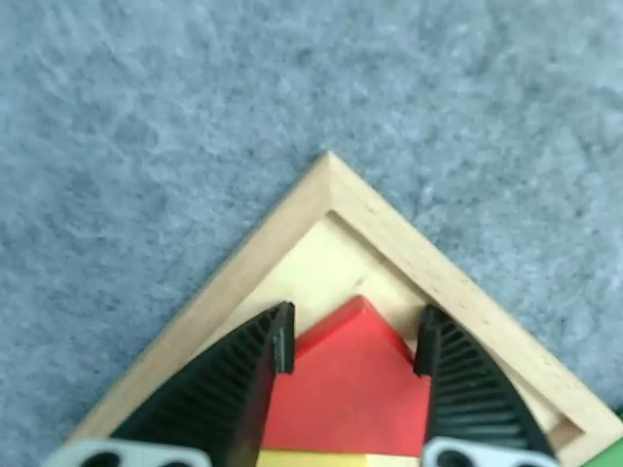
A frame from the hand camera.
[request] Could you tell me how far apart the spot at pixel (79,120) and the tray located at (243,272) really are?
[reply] 5.3 centimeters
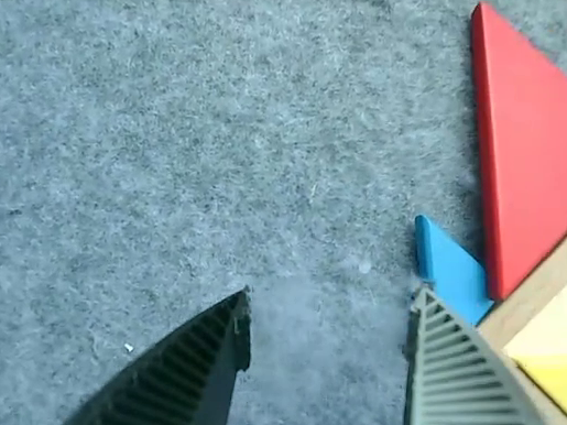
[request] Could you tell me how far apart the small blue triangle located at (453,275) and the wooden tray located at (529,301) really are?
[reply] 2.3 centimeters
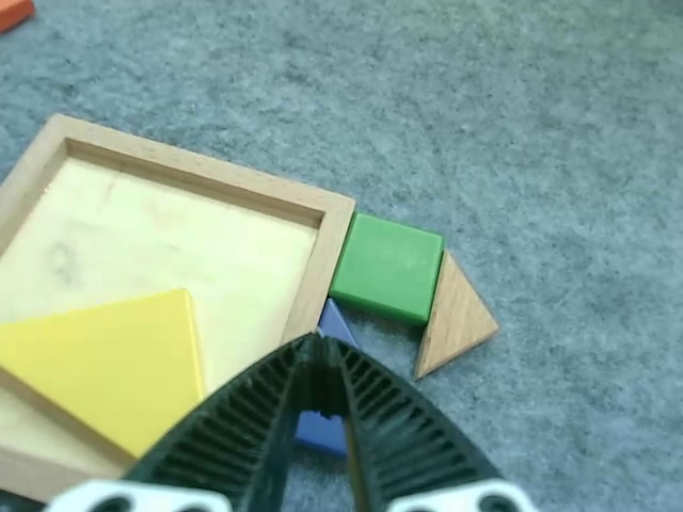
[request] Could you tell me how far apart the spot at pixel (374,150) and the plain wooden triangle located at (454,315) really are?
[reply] 8.0 centimeters
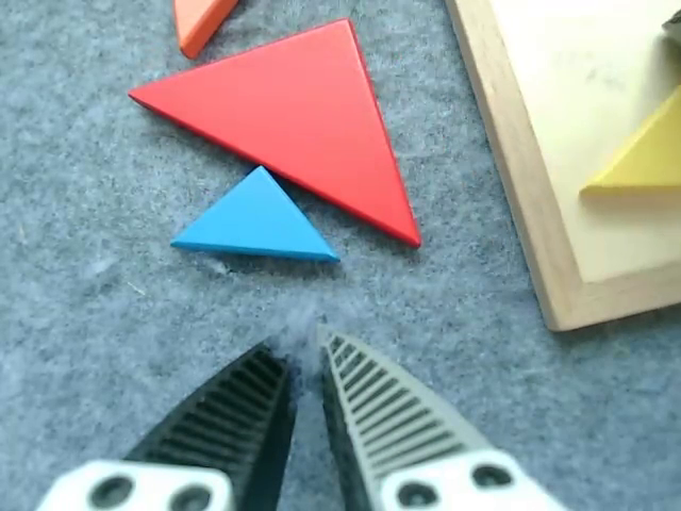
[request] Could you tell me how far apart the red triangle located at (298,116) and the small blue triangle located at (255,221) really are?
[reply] 3.2 centimeters
